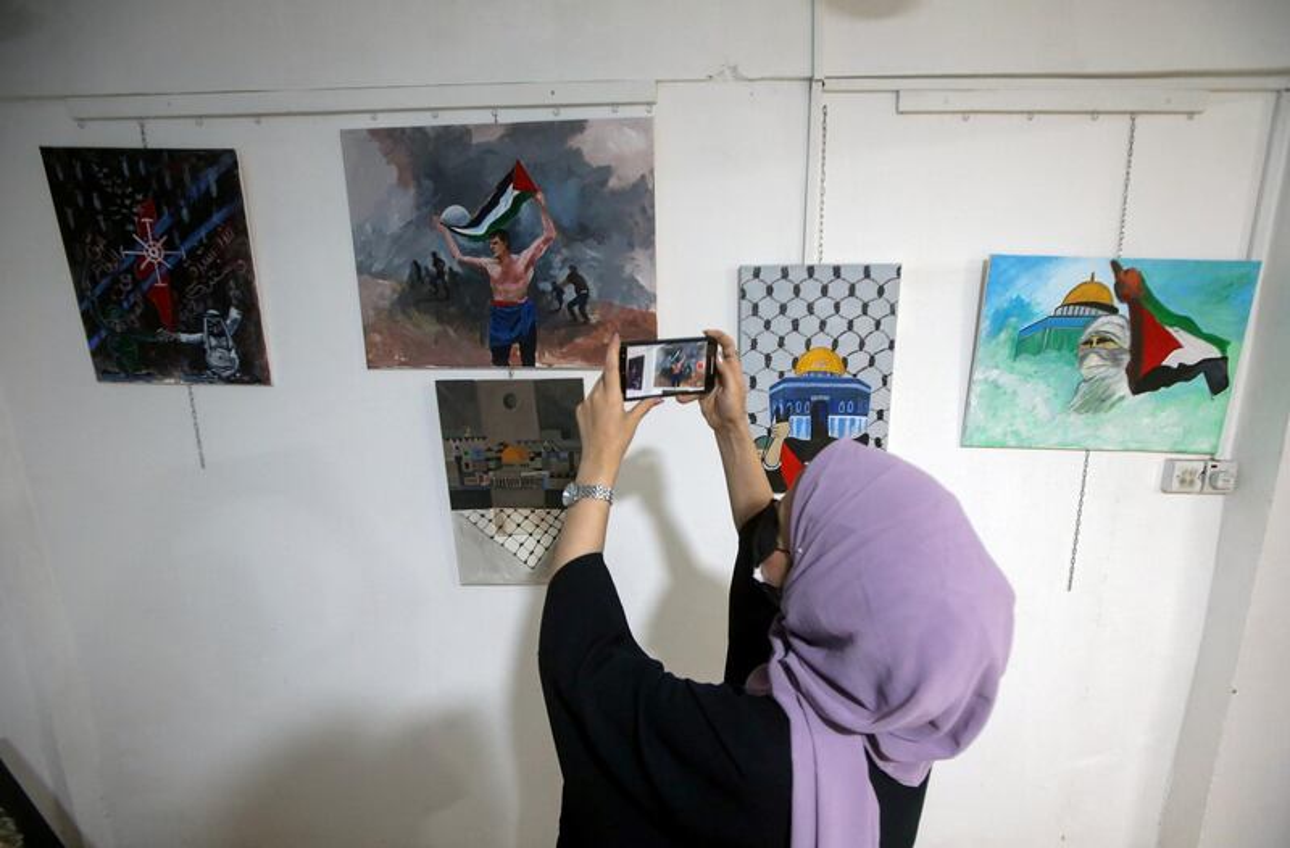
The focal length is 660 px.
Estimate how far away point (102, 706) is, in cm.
171.8
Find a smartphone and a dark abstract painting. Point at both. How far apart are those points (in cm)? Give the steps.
Smartphone: pixel (666, 366), depth ≈ 112.6 cm
Dark abstract painting: pixel (160, 263), depth ≈ 144.3 cm
Offset in the image plane ≈ 113.4 cm
Depth offset = 144.3 - 112.6 = 31.7 cm
Distance = sqrt(offset in the image plane^2 + depth offset^2) = sqrt(113.4^2 + 31.7^2) = 117.7 cm
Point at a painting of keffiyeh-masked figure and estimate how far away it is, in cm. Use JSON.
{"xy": [1108, 352], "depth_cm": 137.1}
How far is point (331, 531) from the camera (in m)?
1.564
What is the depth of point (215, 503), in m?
1.571
